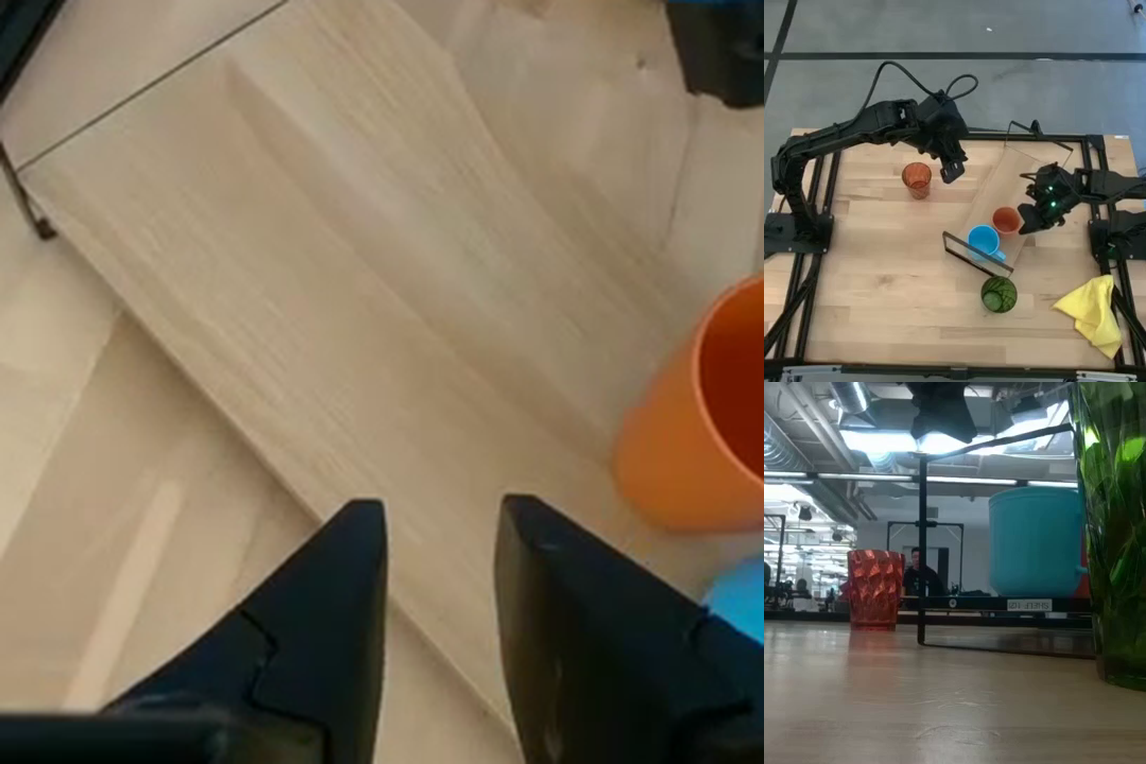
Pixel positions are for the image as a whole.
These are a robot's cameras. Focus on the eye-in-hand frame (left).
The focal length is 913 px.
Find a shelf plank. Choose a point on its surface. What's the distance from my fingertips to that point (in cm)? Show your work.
Where the fingertips would meet: at (446, 542), depth ≈ 11.0 cm
Shelf plank: at (383, 237), depth ≈ 40.2 cm
Forward = object depth - fingertip depth = 40.2 - 11.0 = 29.2 cm
Right of the fingertips ≈ -0.1 cm
Down from the fingertips ≈ -8.4 cm
Distance = √(forward² + right² + down²) = √(29.2² + (-0.1)² + (-8.4)²) = 30.4 cm
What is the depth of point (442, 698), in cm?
37.9
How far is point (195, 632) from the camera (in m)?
0.377
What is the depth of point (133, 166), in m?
0.401
